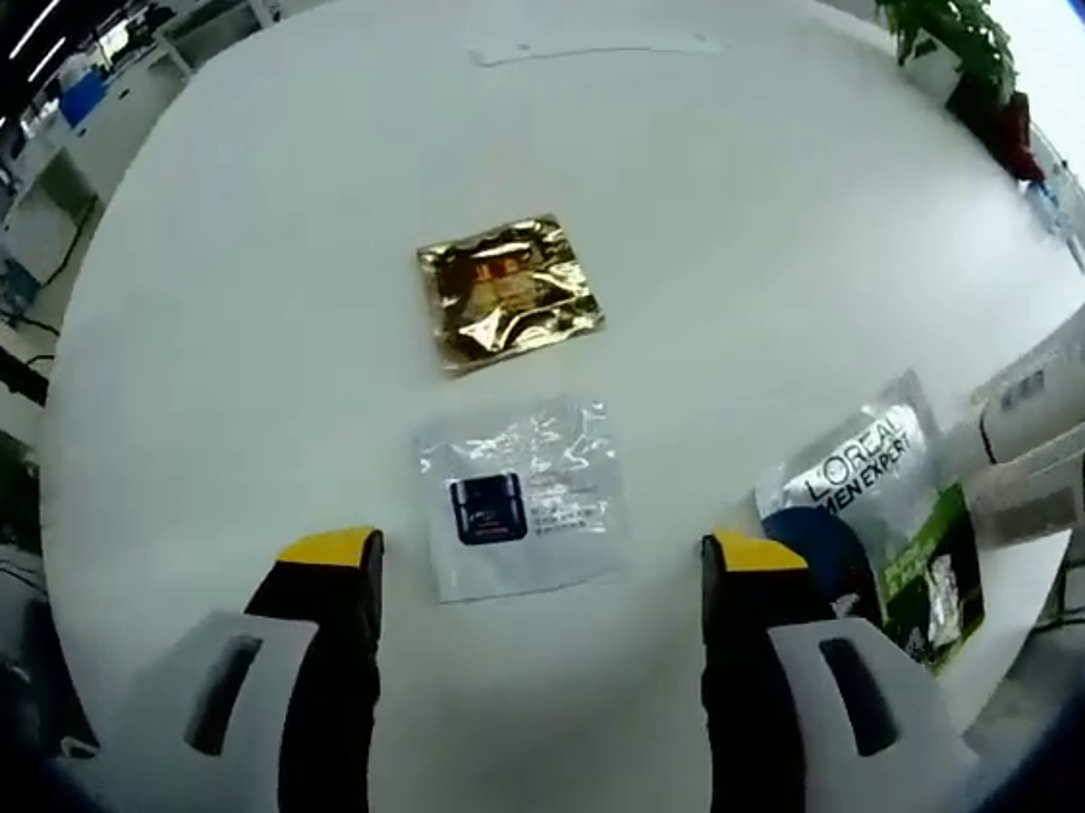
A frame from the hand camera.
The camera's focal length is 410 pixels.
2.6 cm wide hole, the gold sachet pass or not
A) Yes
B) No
B
